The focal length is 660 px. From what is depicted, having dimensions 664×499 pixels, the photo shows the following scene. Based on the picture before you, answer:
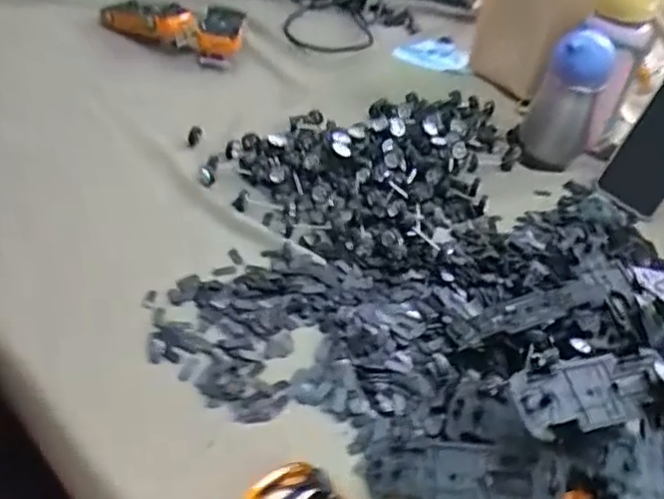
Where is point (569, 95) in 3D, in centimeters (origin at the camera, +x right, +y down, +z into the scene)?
(25.0, -16.2, 68.4)

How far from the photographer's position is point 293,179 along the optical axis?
0.637 m

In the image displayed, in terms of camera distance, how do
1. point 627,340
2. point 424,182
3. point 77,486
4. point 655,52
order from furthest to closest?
point 655,52, point 424,182, point 627,340, point 77,486

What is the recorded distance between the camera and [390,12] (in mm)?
953

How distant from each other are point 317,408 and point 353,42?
1.881ft

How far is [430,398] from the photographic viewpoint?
485 mm

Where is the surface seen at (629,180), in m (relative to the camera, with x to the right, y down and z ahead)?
(0.327, -0.076, 0.709)

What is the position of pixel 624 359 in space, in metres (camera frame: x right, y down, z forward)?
(0.205, 0.077, 0.450)

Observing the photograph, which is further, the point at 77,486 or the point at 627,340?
the point at 627,340

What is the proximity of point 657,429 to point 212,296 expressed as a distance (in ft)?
1.125

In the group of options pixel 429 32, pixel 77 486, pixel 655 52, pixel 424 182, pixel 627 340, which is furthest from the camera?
pixel 429 32

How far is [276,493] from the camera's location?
41.2cm

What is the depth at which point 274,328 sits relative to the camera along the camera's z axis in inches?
20.49

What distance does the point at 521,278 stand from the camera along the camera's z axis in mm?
578

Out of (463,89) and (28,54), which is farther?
(463,89)

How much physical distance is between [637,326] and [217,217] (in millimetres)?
372

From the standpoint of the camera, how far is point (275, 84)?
769 millimetres

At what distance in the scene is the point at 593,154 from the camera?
2.465ft

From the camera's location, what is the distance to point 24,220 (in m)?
0.680

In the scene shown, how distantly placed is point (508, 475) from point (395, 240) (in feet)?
0.812

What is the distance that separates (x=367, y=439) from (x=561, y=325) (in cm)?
18.1

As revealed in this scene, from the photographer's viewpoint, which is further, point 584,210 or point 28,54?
point 28,54

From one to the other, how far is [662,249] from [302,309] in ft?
1.395
